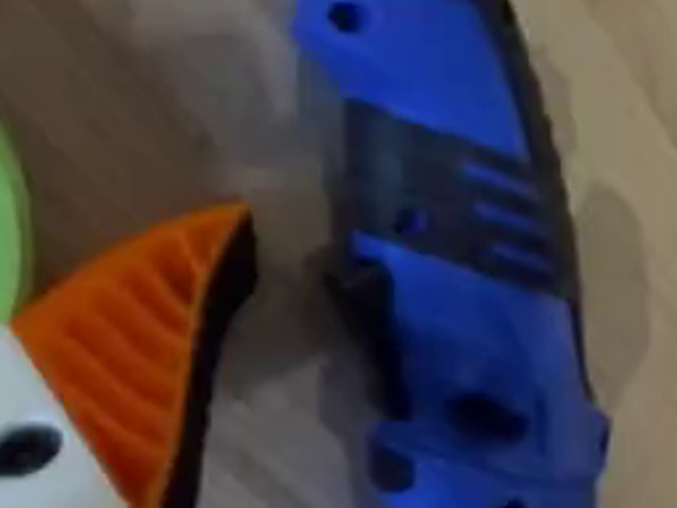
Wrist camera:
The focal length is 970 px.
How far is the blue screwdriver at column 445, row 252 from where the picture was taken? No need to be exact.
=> From the lens, the blue screwdriver at column 445, row 252 is about 0.19 m away.
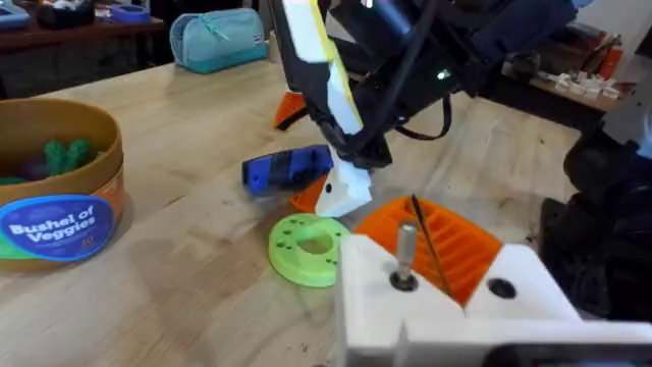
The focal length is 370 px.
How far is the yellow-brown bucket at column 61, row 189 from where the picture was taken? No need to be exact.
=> From the lens, the yellow-brown bucket at column 61, row 189 is about 0.28 m away.
